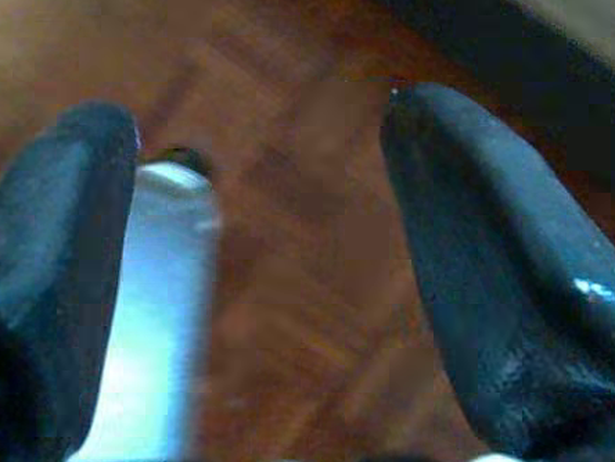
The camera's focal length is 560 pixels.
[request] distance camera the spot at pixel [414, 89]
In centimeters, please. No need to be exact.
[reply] 9 centimeters, roughly.
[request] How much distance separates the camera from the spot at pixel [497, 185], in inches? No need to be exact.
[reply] 3 inches.
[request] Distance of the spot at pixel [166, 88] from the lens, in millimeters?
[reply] Maybe 627 millimeters.
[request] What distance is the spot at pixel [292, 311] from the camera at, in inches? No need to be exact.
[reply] Close to 28 inches.
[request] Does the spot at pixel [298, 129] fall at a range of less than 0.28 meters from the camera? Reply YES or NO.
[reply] NO
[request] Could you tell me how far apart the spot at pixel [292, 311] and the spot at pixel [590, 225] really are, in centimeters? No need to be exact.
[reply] About 65 centimeters apart.
